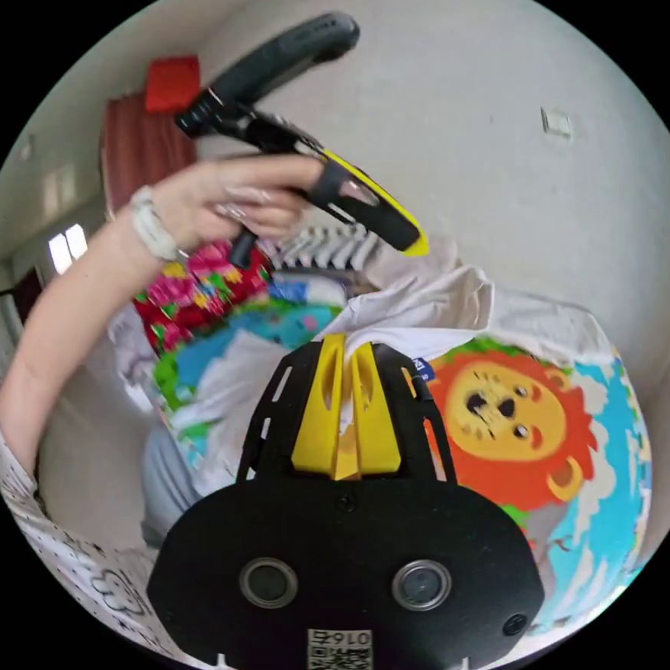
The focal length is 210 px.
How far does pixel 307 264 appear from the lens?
0.926m

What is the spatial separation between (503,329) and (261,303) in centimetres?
107.5

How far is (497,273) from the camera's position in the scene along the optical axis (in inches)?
32.22

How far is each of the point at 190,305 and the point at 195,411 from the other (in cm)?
59.4

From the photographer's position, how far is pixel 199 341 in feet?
2.865

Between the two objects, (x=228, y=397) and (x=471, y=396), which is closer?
(x=471, y=396)

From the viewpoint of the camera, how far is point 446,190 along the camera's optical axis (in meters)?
0.757

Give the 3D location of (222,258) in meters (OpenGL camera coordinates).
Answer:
(-0.662, 0.446, -1.122)

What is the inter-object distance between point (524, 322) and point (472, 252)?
45.9cm

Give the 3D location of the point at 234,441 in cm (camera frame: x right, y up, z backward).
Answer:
(-24.8, -25.7, -45.8)

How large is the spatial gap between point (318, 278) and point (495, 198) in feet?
2.885

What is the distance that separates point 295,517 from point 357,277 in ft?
2.829

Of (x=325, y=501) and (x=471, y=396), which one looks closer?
(x=325, y=501)

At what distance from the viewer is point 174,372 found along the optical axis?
71.7 centimetres

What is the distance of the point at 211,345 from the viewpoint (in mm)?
830

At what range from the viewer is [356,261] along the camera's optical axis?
851 mm

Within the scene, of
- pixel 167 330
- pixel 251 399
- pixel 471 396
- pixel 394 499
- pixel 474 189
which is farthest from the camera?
pixel 167 330

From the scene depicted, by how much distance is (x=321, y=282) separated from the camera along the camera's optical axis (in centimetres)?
96.5

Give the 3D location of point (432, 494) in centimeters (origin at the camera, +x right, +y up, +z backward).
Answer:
(2.5, -4.2, -4.4)

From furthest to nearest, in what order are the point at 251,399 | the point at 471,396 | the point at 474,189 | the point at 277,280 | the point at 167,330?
1. the point at 277,280
2. the point at 167,330
3. the point at 474,189
4. the point at 251,399
5. the point at 471,396

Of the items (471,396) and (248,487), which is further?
(471,396)

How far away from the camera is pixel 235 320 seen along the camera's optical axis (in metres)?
0.983

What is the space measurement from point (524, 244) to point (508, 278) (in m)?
0.186
